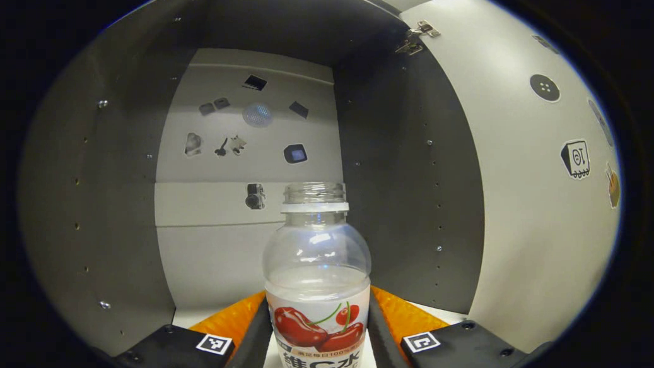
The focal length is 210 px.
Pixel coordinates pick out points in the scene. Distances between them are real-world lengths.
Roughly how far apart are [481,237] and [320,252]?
19.5 cm

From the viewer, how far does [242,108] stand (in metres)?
0.332

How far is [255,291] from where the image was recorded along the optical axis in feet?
0.910

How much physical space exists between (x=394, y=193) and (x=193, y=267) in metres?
0.339

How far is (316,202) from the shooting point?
10.7 cm

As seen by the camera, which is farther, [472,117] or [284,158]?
[284,158]

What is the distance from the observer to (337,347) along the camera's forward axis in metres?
0.079

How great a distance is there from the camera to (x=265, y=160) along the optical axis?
0.336 metres

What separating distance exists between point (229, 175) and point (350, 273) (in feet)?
0.892

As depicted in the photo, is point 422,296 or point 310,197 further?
point 422,296

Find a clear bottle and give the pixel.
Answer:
(318, 297)

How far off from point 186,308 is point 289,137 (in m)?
0.401

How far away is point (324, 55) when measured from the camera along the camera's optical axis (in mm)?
419

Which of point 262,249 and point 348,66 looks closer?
point 262,249

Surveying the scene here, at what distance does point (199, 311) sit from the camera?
0.220 m

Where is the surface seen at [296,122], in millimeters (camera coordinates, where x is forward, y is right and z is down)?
(383, -59, -139)

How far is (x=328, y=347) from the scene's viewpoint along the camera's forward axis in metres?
0.078

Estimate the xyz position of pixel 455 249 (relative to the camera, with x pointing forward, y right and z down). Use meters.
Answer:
(0.200, 0.160, 0.087)

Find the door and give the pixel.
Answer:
[533,189]
